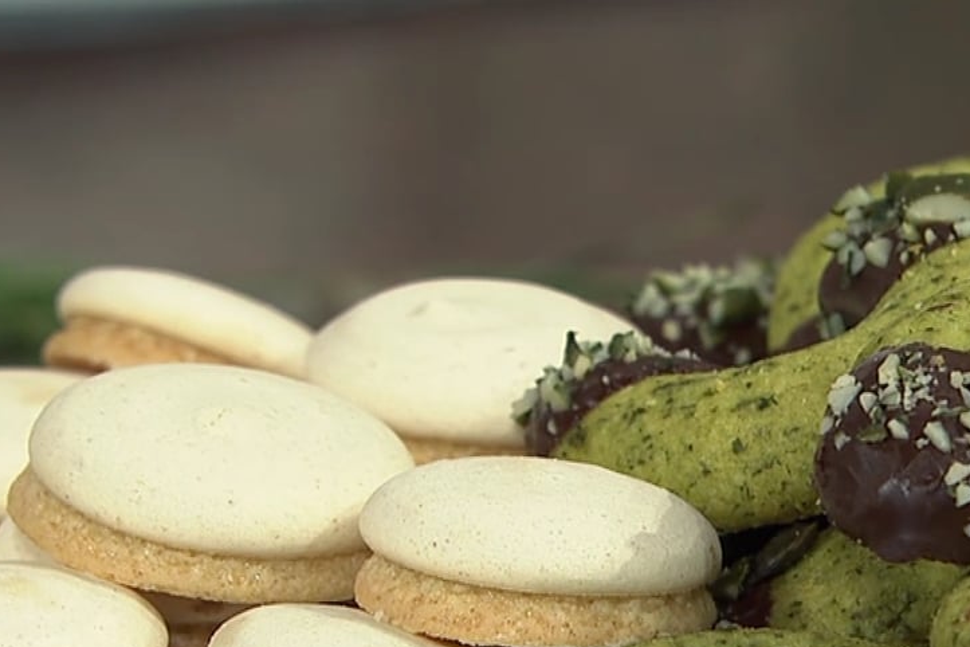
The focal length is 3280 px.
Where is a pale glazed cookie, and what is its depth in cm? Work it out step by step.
Location: (205, 485)
Edge pixels: (16, 481), (405, 469)
Size in the image = sqrt((405 - 16)**2 + (481 - 469)**2) = 389 px
Physical size ~ 4.0 cm
Depth = focal length * physical size / size in the image = 3280 * 4.0 / 389 = 33.7 cm
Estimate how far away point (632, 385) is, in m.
0.339
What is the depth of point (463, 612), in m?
0.317
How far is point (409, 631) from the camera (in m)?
0.321
